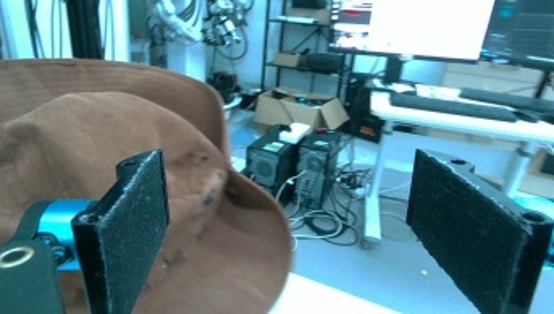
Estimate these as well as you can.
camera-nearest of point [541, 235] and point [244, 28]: point [541, 235]
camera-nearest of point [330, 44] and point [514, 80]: point [330, 44]
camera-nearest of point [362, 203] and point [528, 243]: point [528, 243]
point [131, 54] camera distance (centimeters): 288
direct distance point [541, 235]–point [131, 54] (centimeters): 321
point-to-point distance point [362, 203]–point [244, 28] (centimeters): 213
